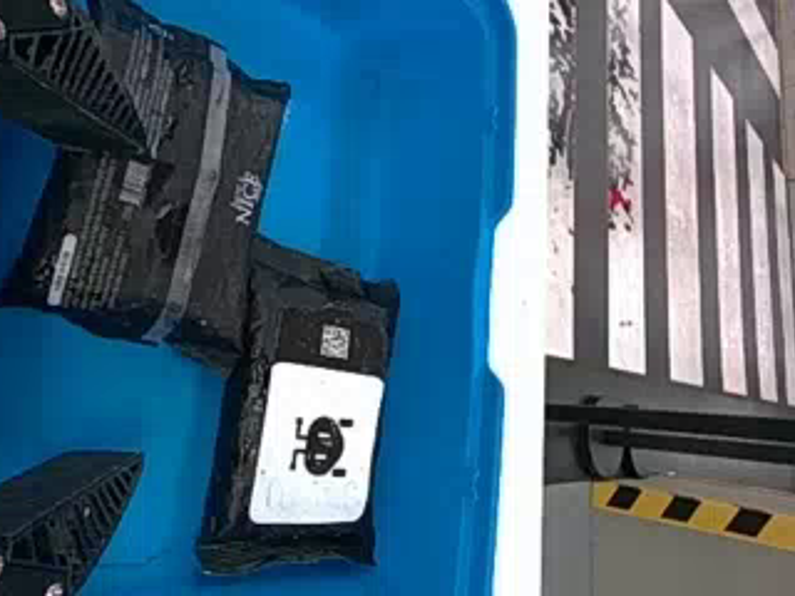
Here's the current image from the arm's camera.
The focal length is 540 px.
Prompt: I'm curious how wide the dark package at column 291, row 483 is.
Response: around 2.9 in

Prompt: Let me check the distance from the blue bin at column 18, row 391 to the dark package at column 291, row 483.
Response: around 4.4 in

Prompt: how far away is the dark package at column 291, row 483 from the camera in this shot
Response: around 9.0 in

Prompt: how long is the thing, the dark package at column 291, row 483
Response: around 5.2 in

